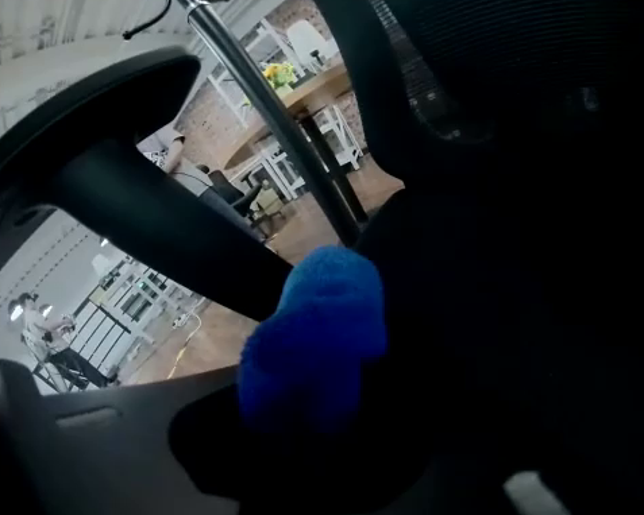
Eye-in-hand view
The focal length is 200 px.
Is pixel column 284, row 123 farther from the camera than pixel column 324, row 189, or is it the other way around? Reply in plain English.
Answer:
Depth comparison of pixel column 284, row 123 and pixel column 324, row 189: the farther is pixel column 324, row 189.
Find the distance between pixel column 147, row 213 and the camera. Measure in centimeters. Roughly is fine. Reply in plain English.
Answer:
Along the camera's viewing axis, pixel column 147, row 213 is 10 cm out.
How much distance separates the camera from pixel column 172, row 192 in centimeters? Roughly is fine. Reply in plain English.
Answer:
Measured from the camera, pixel column 172, row 192 is 10 cm away.
